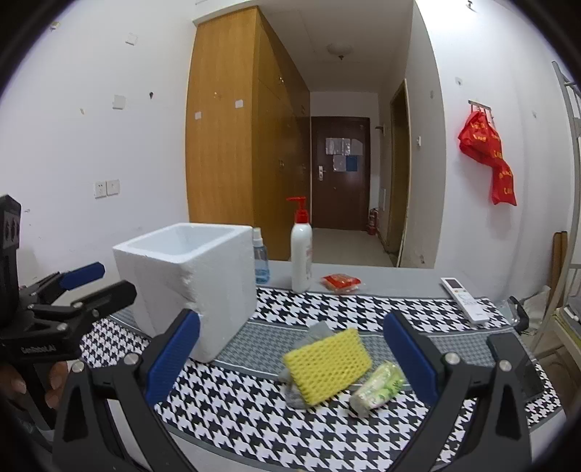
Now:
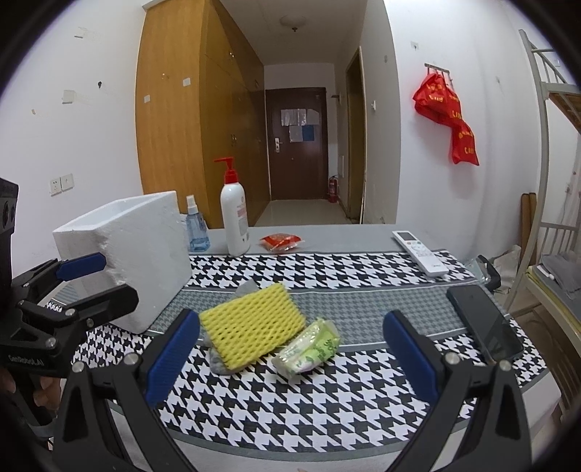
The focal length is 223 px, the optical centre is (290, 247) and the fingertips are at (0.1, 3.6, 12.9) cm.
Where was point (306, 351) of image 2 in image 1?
[379, 390]
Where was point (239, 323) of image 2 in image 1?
[320, 364]
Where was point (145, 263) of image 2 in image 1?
[221, 297]
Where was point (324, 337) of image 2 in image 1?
[393, 378]
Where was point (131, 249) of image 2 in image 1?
[211, 283]
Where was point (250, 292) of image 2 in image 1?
[328, 335]
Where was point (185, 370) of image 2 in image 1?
[260, 402]
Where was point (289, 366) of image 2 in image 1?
[366, 403]
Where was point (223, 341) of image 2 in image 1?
[307, 380]
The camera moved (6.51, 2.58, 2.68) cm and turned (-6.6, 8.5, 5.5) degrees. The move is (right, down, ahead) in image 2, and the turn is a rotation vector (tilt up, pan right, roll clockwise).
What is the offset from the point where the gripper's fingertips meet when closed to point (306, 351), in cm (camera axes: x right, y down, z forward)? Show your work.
In image 1: (379, 390)
Lens distortion: too large to triangulate
Depth ≈ 19.5 cm
Right of the camera ≈ 1.5 cm
Down from the camera ≈ 9.9 cm
Offset = (right, down, depth) − fingertips = (1.5, 9.9, 19.5) − (0.1, 3.6, 12.9) = (1.4, 6.3, 6.6) cm
Between the fingers? no
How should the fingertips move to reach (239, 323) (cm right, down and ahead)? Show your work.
In image 1: (320, 364)
Lens distortion: too large to triangulate
Depth ≈ 22.5 cm
Right of the camera ≈ -5.5 cm
Down from the camera ≈ 8.2 cm
Offset = (right, down, depth) − fingertips = (-5.5, 8.2, 22.5) − (0.1, 3.6, 12.9) = (-5.6, 4.6, 9.6) cm
Between the fingers? no
